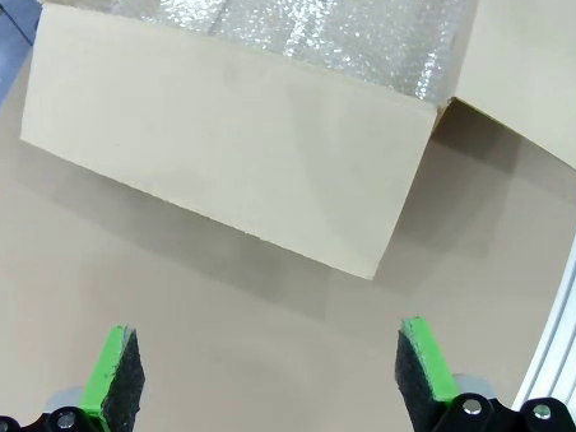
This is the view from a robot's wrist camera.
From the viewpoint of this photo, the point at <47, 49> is 35.2 centimetres away.
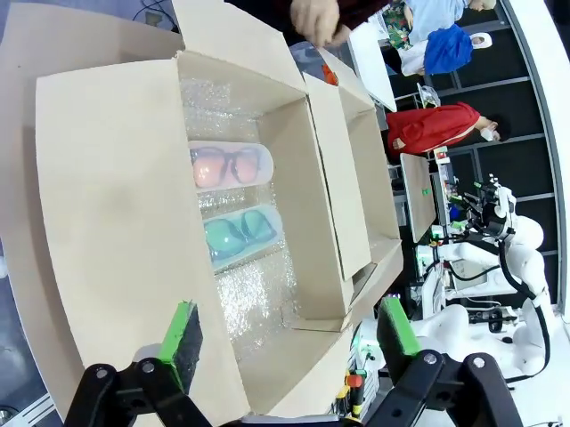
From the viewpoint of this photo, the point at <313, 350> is 40.9 centimetres away.
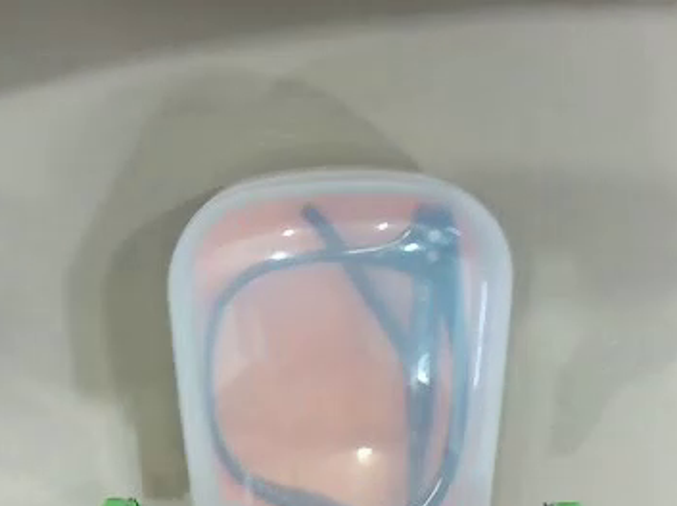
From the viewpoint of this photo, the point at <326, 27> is 12.7 centimetres away.
